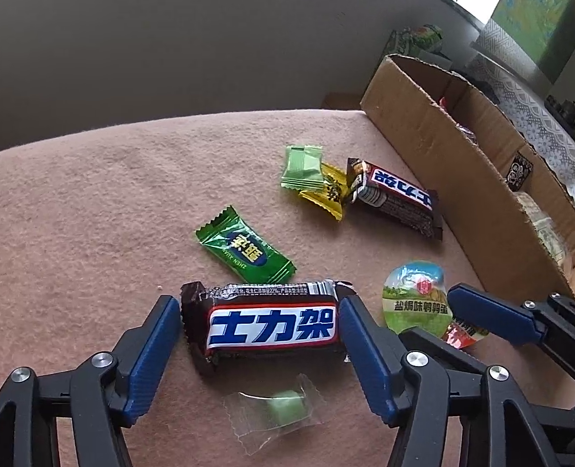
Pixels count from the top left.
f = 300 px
**Is the gap between the camera and the point at (330, 1) smaller than 33 centimetres? Write 1 for yes and 0 for no.**
0

**Is the gap between the camera and the point at (223, 460) smaller than 14 centimetres? Write 1 for yes and 0 for no.**
1

**Is the gap between the camera and the point at (184, 351) smaller than 7 centimetres? Write 1 for yes and 0 for no.**
0

**Is the gap between the camera and the point at (24, 307) smaller than 4 centimetres? Write 1 for yes and 0 for no.**
0

**Is the gap between the camera and the point at (322, 216) smaller than 7 centimetres? Write 1 for yes and 0 for no.**
0

**Is the gap between the camera and the point at (151, 350) smaller than 10 centimetres? Write 1 for yes and 0 for no.**
1

**What is the distance between the camera and the point at (129, 293)? (in centimeters)**
11.7 centimetres

